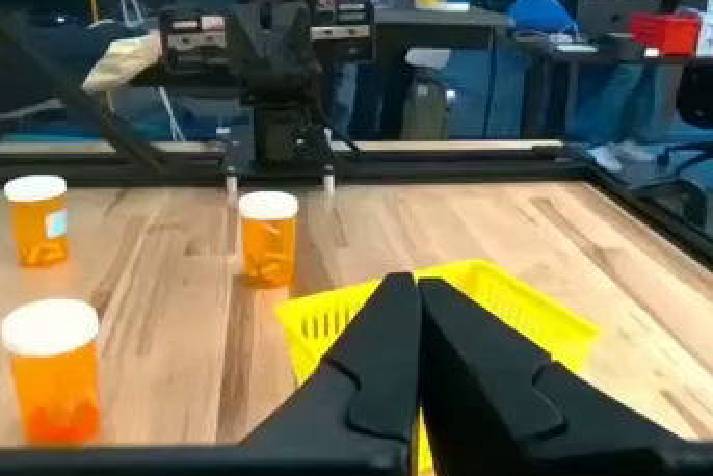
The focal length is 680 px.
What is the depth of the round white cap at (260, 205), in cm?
51.6
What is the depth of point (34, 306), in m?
0.35
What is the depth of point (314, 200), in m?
0.71
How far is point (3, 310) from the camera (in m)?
0.48
